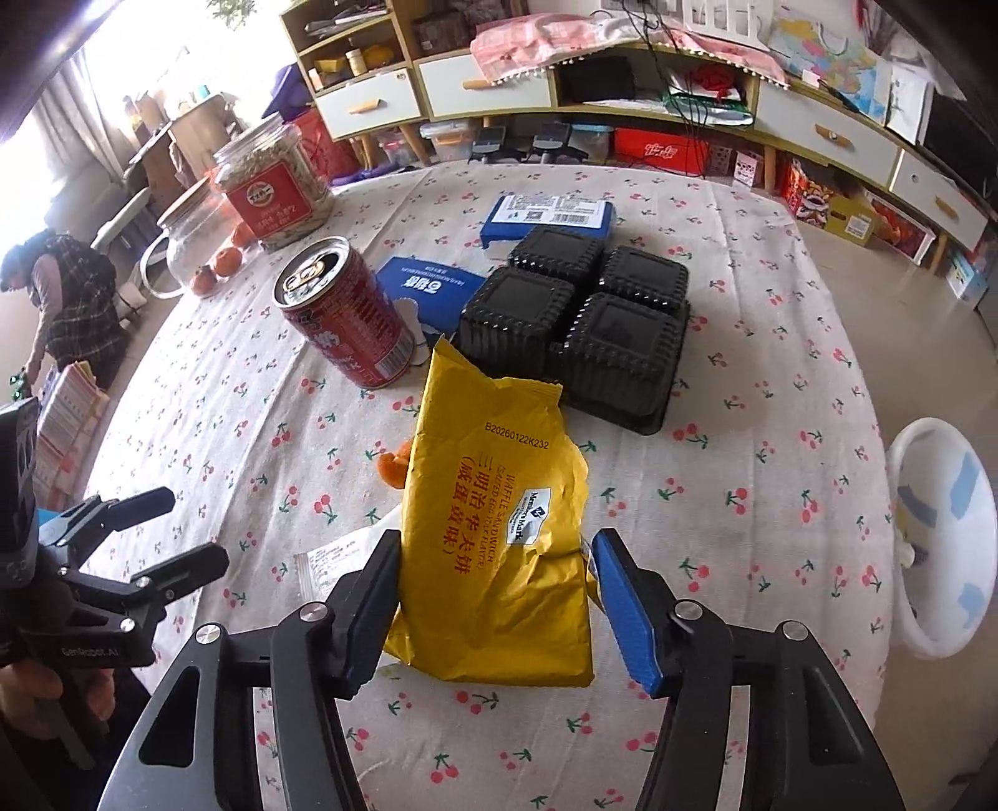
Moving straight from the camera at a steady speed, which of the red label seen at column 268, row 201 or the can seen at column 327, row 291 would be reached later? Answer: The red label.
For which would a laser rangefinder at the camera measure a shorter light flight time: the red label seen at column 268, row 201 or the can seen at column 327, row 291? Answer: The can.
